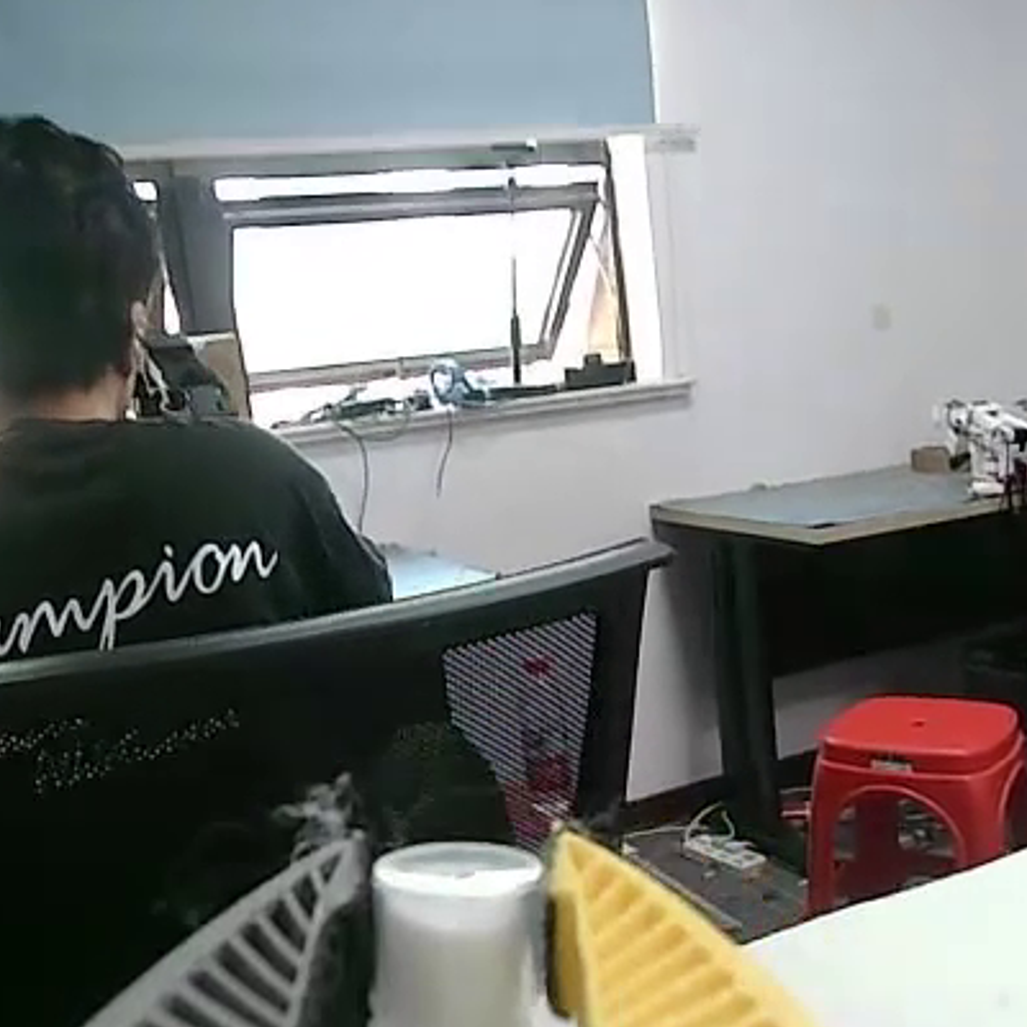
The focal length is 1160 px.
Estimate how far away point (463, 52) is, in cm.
198.2
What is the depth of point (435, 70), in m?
1.972
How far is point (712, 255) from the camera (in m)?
2.297
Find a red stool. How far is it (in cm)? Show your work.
Location: (948, 756)
Endpoints: (810, 817), (1026, 752)
Apparent size = sqrt((1026 - 810)**2 + (817 - 752)**2) = 226 px
Physical size ~ 33.7 cm
Depth = focal length * physical size / apparent size = 1160 * 33.7 / 226 = 173.0 cm
